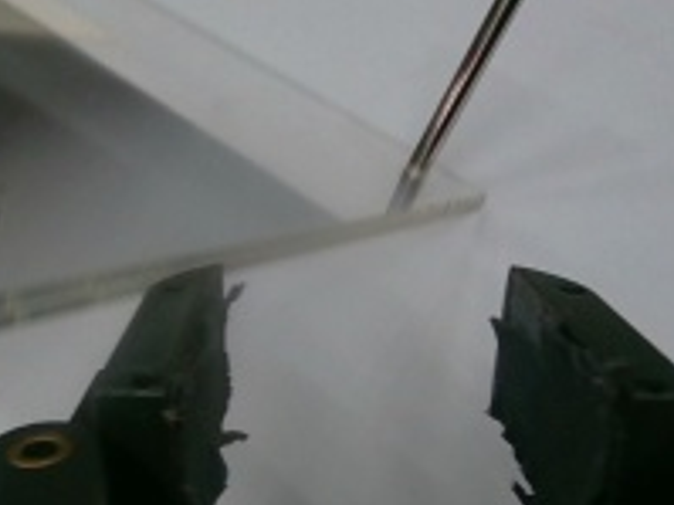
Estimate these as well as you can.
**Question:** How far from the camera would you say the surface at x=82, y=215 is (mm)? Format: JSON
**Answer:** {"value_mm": 188}

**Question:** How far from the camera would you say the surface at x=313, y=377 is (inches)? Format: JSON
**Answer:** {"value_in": 6.4}

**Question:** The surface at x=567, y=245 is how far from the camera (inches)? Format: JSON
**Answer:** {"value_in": 7.6}

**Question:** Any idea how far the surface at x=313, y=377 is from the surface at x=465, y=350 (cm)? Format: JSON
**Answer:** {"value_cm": 3.6}

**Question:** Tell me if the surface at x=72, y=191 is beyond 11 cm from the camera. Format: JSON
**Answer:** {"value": true}

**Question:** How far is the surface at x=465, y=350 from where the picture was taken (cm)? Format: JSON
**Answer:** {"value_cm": 16.9}

